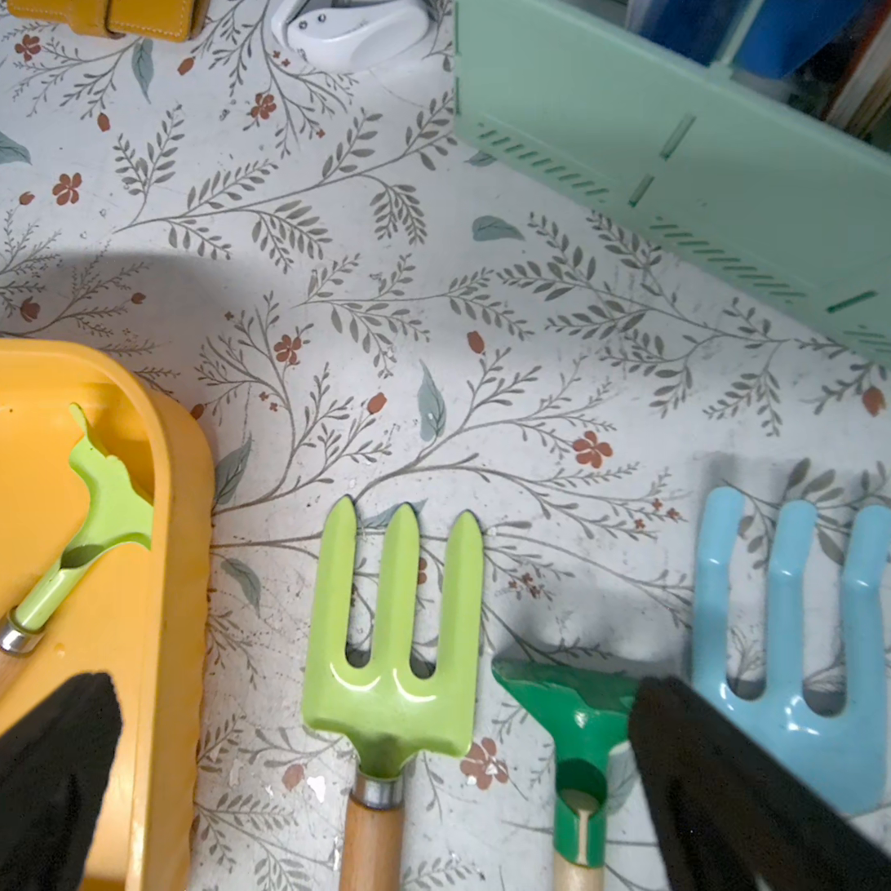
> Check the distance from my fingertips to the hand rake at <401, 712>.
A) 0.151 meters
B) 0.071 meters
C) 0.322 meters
A)
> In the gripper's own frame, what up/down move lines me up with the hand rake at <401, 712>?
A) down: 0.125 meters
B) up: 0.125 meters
A)
